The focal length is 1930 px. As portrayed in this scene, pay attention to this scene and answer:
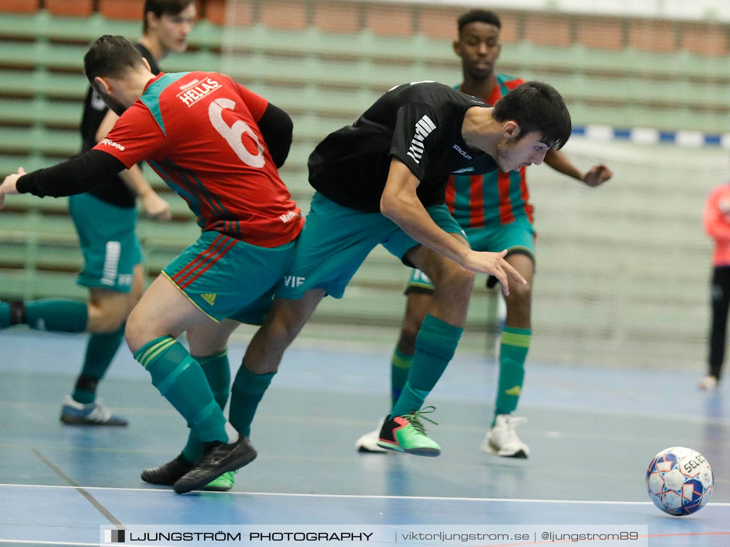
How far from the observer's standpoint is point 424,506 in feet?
20.3

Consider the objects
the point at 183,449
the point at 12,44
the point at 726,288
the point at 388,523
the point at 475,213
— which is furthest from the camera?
the point at 12,44

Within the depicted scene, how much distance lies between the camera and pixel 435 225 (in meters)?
5.97

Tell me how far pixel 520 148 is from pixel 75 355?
33.8ft

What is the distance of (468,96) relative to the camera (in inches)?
250

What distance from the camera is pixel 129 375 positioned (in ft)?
44.7

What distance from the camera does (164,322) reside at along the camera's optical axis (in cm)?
608

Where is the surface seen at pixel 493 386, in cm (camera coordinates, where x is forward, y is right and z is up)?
(1464, 98, -86)

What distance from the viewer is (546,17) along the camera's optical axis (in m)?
21.3

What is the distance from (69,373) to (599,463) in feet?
18.6

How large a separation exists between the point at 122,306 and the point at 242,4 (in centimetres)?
1193

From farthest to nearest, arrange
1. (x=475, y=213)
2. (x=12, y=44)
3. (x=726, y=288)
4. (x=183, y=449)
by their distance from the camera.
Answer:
(x=12, y=44), (x=726, y=288), (x=475, y=213), (x=183, y=449)

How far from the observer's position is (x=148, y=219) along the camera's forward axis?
20260 millimetres

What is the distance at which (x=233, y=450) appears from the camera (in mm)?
6162

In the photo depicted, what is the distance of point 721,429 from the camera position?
1103cm

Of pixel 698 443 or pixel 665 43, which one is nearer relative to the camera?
pixel 698 443

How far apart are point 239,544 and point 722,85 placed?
17.3 meters

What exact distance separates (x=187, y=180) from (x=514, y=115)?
3.73ft

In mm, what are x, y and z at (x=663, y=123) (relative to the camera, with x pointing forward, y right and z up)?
(21329, 3309, 1661)

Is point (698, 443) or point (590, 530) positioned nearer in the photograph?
point (590, 530)

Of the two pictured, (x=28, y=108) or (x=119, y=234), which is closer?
(x=119, y=234)

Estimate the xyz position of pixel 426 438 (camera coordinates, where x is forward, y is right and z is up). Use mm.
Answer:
(6323, 201, -543)

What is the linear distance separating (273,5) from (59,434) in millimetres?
13129
